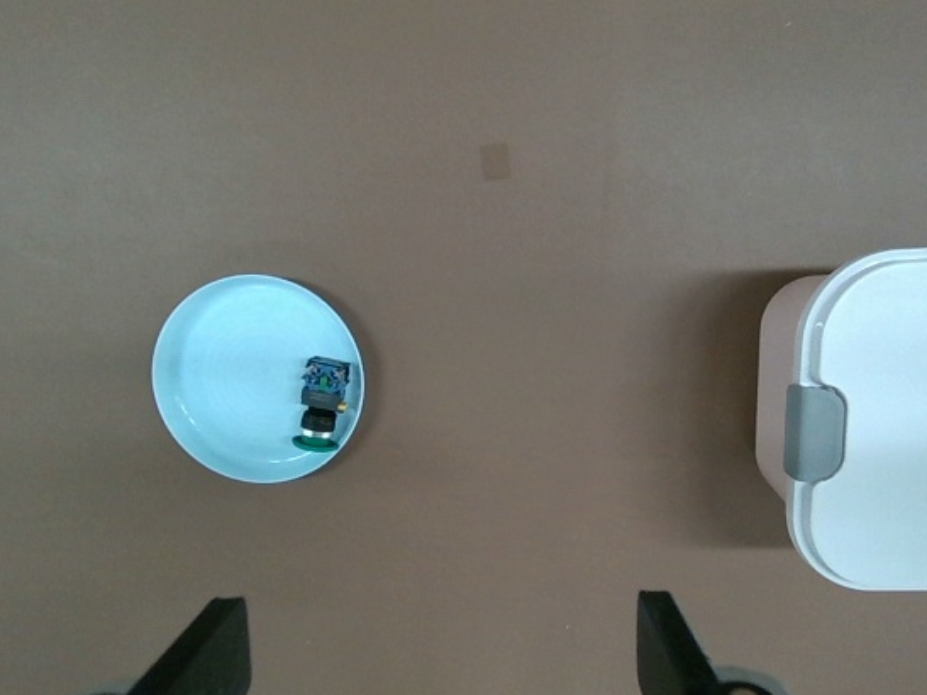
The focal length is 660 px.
Query: The plate — how wide is it in reality? I need it in centimeters. Number only.
Result: 18.3
Query: distance from camera to the plate? I need it in centimeters. Number only.
Result: 57.7
